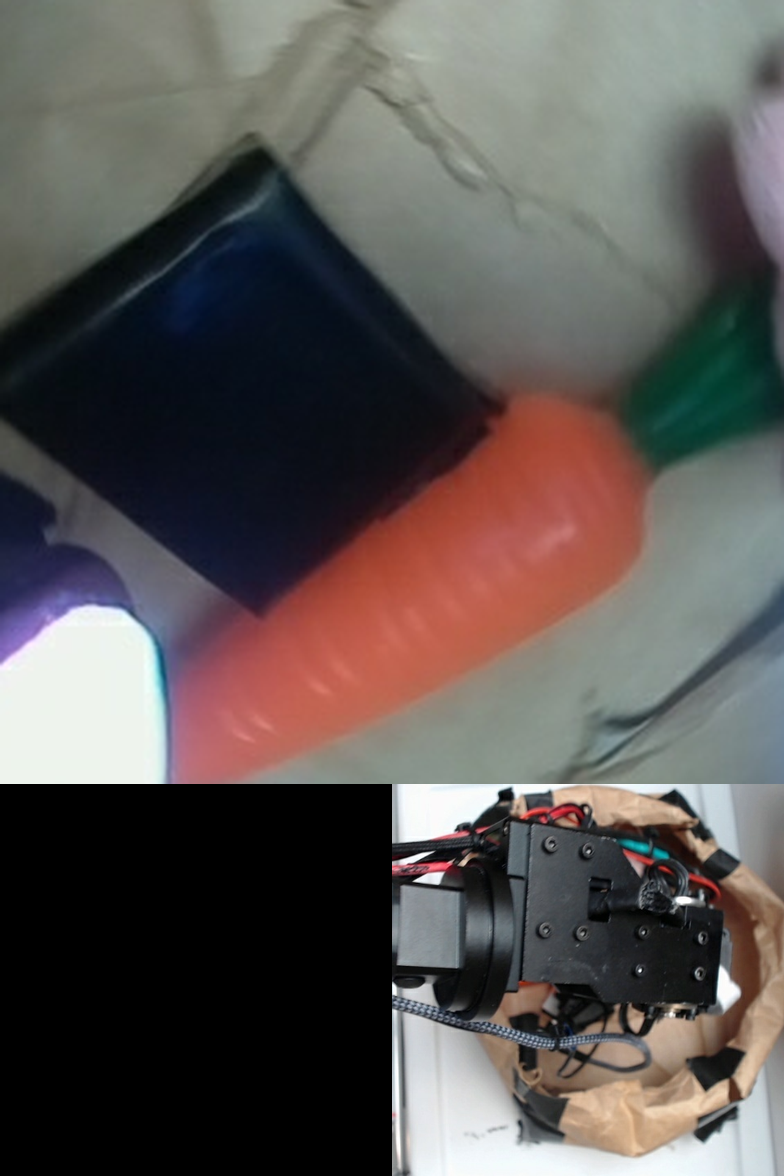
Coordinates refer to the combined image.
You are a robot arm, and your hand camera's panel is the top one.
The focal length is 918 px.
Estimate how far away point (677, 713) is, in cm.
14.5
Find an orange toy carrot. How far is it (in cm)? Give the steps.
Position in the image: (420, 585)
Endpoints: (426, 490), (538, 631)
Apparent size = sqrt((538 - 426)^2 + (631 - 490)^2) = 180 px
Actual size: about 2.5 cm
Depth = focal length * actual size / apparent size = 918 * 2.5 / 180 = 12.8 cm
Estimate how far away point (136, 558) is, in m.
0.13
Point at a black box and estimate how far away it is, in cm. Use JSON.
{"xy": [227, 375], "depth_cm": 11.2}
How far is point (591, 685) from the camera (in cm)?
14.3
